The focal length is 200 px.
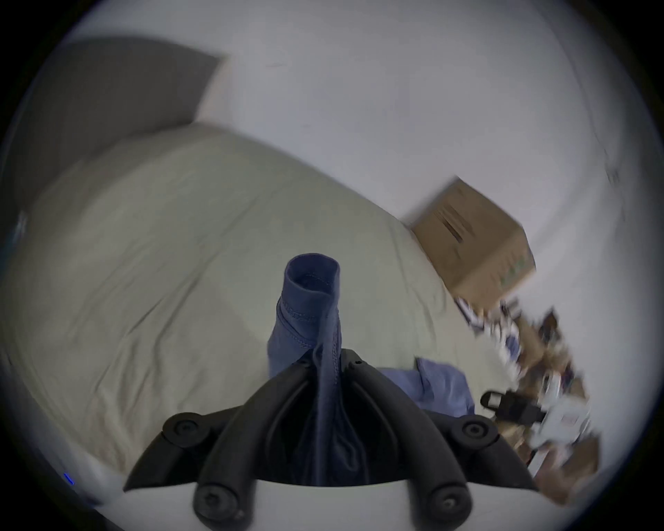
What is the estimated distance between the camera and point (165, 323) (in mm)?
191

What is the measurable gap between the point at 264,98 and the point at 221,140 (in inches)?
11.76

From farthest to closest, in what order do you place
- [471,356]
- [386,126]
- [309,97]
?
[386,126] → [309,97] → [471,356]

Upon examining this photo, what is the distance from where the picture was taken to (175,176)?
0.378 meters

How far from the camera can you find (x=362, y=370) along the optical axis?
80 millimetres

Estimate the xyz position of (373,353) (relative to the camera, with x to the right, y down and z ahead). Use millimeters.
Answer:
(79, 168, 350)

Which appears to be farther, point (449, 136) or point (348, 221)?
point (449, 136)

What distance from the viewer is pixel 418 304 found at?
59.2 cm

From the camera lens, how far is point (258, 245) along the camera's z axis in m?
0.390

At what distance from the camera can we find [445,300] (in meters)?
0.753

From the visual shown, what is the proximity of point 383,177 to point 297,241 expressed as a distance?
0.832 m

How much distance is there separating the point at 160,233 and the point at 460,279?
1.083 meters

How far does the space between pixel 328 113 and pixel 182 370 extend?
109.5 cm

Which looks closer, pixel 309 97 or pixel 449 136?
pixel 309 97

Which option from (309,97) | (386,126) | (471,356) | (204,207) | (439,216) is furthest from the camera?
(439,216)

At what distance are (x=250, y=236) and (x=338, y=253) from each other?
0.779 ft

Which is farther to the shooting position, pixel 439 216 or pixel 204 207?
pixel 439 216

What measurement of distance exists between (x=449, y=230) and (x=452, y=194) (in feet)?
0.845

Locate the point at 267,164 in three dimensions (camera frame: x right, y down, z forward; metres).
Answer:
(-0.280, -0.440, 0.742)

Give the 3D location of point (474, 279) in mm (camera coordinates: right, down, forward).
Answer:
(699, 63, 804)

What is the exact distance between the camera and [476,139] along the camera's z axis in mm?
848

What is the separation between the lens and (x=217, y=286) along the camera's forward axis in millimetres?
278

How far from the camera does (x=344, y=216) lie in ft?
2.478
